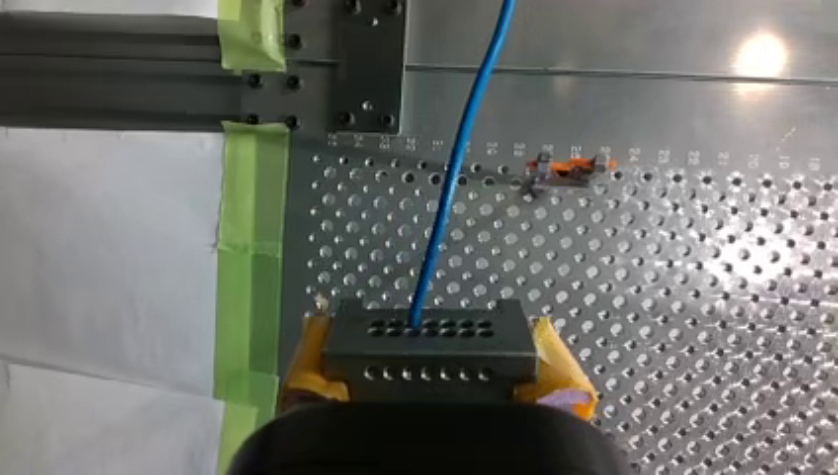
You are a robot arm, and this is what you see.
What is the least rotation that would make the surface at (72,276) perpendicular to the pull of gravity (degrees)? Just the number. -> 2
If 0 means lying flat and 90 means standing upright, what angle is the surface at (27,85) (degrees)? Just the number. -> 1
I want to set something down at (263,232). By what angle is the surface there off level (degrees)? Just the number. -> 1
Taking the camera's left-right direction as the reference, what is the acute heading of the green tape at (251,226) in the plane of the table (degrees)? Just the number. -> 87
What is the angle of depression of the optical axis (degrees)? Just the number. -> 83
